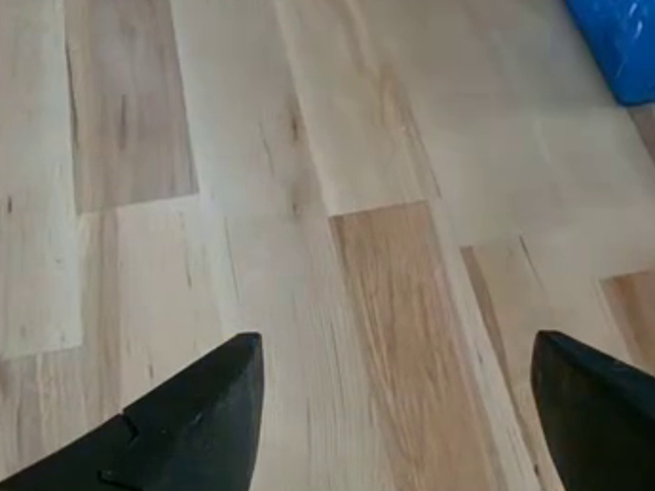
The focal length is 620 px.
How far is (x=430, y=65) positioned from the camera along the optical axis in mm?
263

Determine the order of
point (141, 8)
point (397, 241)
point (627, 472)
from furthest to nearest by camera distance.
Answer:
1. point (141, 8)
2. point (397, 241)
3. point (627, 472)

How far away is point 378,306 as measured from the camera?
213 millimetres

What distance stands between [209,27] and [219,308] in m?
0.127

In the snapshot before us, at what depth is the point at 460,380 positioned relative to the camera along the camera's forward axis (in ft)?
0.665

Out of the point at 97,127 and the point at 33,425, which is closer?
the point at 33,425

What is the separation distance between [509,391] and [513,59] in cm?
14.6

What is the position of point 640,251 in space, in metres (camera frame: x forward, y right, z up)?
(0.227, 0.117, -0.002)

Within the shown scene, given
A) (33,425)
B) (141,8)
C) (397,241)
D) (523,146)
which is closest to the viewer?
(33,425)

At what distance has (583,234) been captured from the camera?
22.9 centimetres

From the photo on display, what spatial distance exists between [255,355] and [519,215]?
0.527ft

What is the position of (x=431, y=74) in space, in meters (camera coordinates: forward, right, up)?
(0.260, 0.044, 0.072)

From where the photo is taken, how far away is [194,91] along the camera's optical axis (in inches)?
9.86

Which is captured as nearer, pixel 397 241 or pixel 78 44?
pixel 397 241

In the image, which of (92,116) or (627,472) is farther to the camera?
(92,116)

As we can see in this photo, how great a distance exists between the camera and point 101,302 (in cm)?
20.9

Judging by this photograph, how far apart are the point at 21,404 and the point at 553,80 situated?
0.774ft

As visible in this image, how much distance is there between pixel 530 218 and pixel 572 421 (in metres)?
0.151

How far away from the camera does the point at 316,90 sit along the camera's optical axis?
0.833ft

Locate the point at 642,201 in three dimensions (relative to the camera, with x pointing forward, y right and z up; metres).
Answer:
(0.237, 0.123, 0.017)

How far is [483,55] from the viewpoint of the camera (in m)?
0.267

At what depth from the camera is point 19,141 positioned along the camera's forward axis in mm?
236

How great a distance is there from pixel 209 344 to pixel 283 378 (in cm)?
2.7
